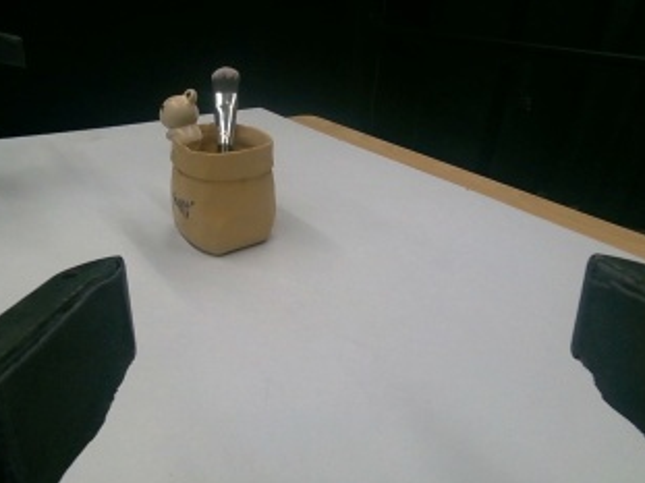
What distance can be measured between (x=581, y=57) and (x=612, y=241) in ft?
2.738

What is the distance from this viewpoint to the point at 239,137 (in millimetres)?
348

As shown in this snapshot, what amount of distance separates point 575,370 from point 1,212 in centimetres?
43.2

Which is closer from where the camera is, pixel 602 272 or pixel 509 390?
pixel 602 272

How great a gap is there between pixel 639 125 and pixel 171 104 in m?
1.958

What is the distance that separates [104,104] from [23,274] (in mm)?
719

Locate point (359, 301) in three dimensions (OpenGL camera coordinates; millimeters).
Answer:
(24, -39, -289)

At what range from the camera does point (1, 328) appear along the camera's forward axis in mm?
62

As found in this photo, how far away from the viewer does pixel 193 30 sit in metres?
0.971

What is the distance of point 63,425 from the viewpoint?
0.065 m

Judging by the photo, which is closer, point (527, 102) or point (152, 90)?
point (152, 90)

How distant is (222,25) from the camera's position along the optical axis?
1.020 metres

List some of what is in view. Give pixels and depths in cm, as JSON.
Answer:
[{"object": "black-handled brush", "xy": [227, 106], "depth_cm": 34.6}]

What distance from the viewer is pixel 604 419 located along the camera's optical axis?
0.220 m

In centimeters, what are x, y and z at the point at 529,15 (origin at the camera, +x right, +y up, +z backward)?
(62.0, 67.8, -135.9)

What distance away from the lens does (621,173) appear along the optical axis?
182.2 cm

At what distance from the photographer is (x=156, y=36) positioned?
36.20 inches

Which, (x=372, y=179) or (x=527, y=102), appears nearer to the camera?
(x=372, y=179)
